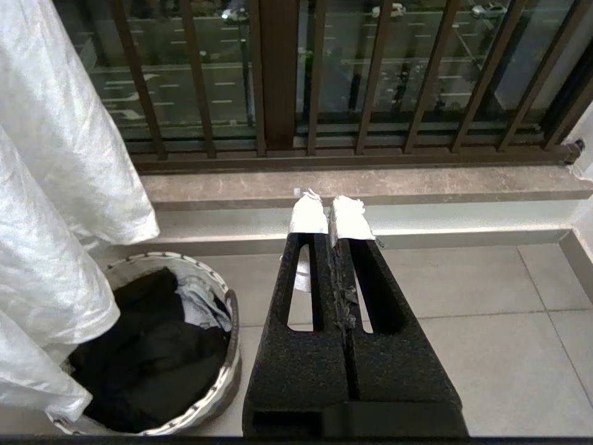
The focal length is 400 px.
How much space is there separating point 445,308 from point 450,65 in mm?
620

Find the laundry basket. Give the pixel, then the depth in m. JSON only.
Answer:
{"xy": [231, 362], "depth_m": 0.699}

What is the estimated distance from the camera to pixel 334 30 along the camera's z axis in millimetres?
807

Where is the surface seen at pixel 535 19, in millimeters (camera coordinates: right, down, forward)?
(487, -412, 811)

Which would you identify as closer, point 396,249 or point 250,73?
point 250,73

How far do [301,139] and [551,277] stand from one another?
817mm

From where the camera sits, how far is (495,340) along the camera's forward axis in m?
1.039

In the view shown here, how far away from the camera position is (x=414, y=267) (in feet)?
3.848

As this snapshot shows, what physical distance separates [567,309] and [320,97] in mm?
877

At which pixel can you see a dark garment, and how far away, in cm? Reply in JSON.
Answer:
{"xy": [149, 353], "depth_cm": 73.7}

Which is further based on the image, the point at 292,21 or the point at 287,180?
the point at 287,180

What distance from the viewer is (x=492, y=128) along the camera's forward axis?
101.9 centimetres

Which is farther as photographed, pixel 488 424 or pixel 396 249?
pixel 396 249

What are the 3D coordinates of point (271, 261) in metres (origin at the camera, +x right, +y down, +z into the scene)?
(-0.073, 0.115, 1.186)

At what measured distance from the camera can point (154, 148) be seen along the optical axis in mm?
1001

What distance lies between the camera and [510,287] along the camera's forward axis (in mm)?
1130

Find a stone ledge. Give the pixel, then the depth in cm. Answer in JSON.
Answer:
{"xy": [365, 186], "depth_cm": 102.0}

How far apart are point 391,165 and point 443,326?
0.445 metres

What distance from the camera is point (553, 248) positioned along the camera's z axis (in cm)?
120.5

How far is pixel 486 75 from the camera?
878mm
